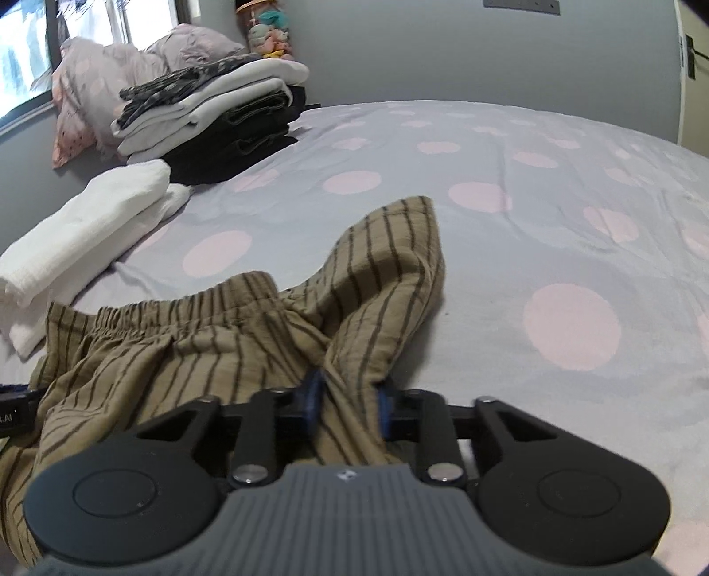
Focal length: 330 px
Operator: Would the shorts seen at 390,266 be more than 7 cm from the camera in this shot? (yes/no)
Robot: Yes
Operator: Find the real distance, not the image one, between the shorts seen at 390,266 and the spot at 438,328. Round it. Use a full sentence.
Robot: The spot at 438,328 lies at a distance from the shorts seen at 390,266 of about 6 cm.
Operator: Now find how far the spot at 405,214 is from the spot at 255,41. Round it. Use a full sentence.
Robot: distance from the spot at 255,41 to the spot at 405,214 is roughly 206 cm
